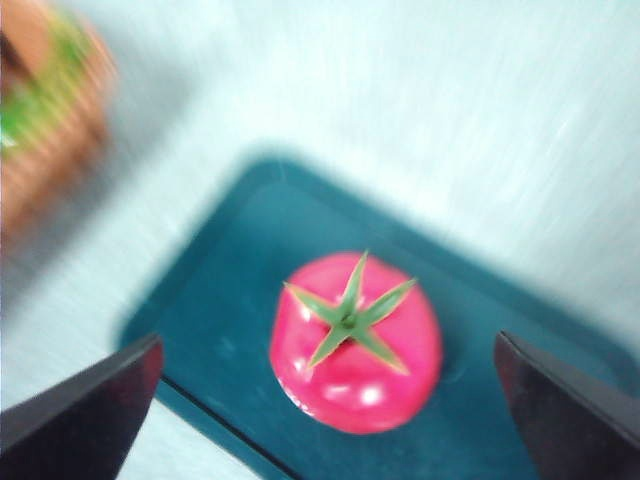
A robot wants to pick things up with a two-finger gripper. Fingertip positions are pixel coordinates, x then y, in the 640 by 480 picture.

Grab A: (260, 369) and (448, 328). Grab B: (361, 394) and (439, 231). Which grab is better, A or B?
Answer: A

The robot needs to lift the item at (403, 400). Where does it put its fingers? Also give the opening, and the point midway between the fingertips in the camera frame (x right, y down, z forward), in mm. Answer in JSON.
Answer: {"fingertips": [[258, 363], [449, 327]], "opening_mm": 90, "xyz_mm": [12, 50, 209]}

